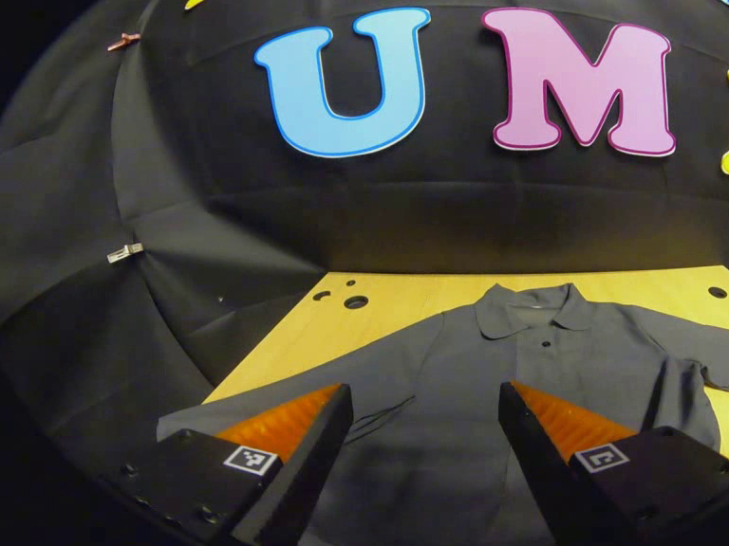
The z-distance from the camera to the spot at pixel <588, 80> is 0.292 metres.
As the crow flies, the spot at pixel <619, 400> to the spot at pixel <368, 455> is 0.330 metres.
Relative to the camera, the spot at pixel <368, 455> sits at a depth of 0.310 metres.
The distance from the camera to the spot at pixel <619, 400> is 0.256 metres.
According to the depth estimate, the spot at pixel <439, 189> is 0.535 metres from the camera.
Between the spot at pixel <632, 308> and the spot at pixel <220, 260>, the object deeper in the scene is the spot at pixel <220, 260>.
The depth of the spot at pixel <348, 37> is 0.385 metres.
